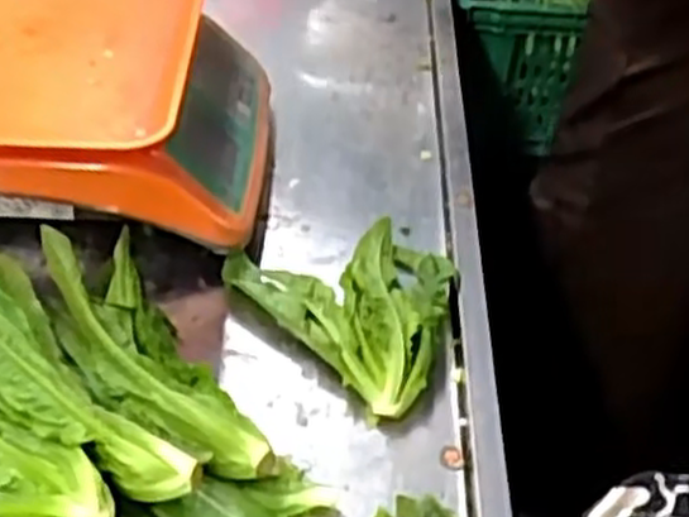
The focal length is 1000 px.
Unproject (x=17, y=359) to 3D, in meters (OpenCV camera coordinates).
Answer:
(-0.187, 0.058, 0.566)

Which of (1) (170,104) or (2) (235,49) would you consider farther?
(2) (235,49)

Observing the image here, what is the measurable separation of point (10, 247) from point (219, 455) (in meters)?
0.272

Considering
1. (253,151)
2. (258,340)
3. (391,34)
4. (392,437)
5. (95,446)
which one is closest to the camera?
(95,446)

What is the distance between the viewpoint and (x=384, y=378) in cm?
62.0

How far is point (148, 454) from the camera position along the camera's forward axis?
52.1 centimetres

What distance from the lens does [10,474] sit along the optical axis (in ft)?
1.756

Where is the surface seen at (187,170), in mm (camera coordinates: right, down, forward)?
(-105, -59, 667)

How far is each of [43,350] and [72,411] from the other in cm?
5.5

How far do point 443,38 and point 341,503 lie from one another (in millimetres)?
528

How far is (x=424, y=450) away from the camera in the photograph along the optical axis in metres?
0.604

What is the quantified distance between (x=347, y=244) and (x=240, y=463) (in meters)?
0.227

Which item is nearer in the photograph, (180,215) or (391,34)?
(180,215)

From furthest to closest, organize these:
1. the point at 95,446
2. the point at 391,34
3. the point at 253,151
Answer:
the point at 391,34, the point at 253,151, the point at 95,446

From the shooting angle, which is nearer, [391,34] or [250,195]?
[250,195]

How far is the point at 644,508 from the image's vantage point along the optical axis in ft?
1.010

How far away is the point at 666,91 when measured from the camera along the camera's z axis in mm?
761

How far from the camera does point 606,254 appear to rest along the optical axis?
0.901 m

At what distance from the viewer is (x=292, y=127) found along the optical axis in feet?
2.754

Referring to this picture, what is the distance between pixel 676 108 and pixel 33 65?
0.473 meters

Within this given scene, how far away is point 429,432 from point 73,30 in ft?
1.226

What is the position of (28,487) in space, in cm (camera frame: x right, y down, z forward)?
(-16.7, 12.1, 52.3)

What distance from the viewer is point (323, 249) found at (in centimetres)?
73.5
